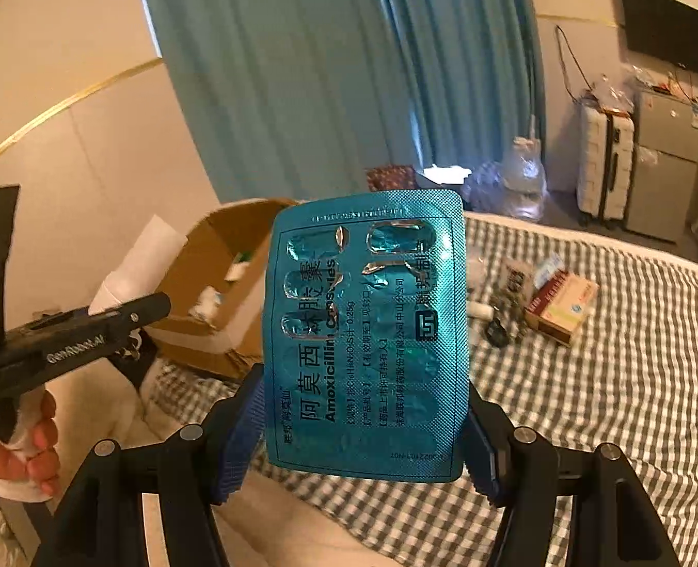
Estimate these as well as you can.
> i need the depth for the surface at x=428, y=280
About 9.1 centimetres.
> Does the camera see the teal amoxicillin blister pack at x=367, y=334 from a shorter distance than the bottle at x=137, y=261? (yes/no)
Yes.
> Estimate depth: the surface at x=138, y=192.
About 74.4 centimetres.
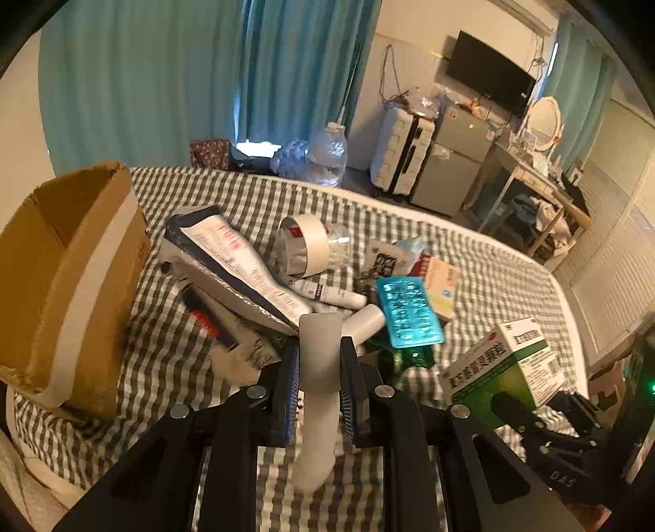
> i need the depth for the blue blister pack at x=409, y=311
About 30.0 centimetres.
> Does the camera see the small white bottle at x=328, y=293 from a shorter distance than the surface at x=404, y=131? (yes/no)
Yes.
> Estimate depth: the bed at x=512, y=287.
About 41.1 centimetres.
